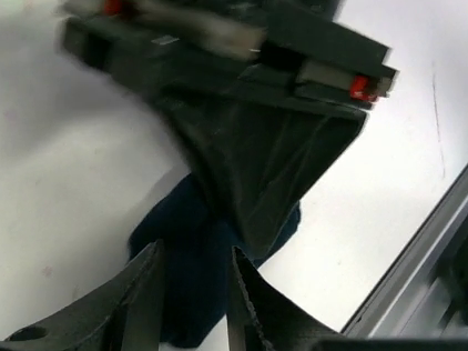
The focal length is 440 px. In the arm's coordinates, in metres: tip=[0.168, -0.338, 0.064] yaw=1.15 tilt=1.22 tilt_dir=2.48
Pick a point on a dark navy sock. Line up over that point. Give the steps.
Dark navy sock: at (199, 239)
Going straight down, the gripper lands at: (134, 267)
Offset right in the picture ≈ 0.024 m
Offset up in the picture ≈ 0.013 m
Picture right, in the arm's axes = (cos(yaw), sin(yaw)) = (cos(1.15), sin(1.15)) = (0.408, 0.913)
Picture up, in the arm's axes = (-sin(yaw), cos(yaw)) = (-0.913, 0.408)
Move = offset right × picture right + offset up × picture up = 0.024 × (0.408, 0.913) + 0.013 × (-0.913, 0.408) = (-0.002, 0.027) m
Target = tip + move = (0.168, -0.338) + (-0.002, 0.027) = (0.166, -0.311) m
Length of the move = √((-0.002)² + 0.027²) = 0.027 m
Lined up before the move (within 0.02 m)? 0.027 ≥ 0.02, so no
